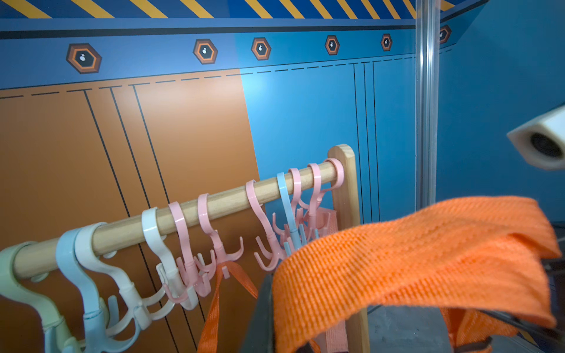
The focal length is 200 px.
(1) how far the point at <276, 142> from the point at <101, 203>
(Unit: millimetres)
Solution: 367 mm
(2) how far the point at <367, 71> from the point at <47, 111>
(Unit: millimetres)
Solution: 699 mm
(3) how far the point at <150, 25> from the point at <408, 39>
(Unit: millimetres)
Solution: 691 mm
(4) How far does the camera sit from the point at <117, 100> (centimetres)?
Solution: 35.4 cm
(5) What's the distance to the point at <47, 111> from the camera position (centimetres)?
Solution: 32.2 cm
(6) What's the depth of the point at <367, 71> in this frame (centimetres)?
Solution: 56.3 cm
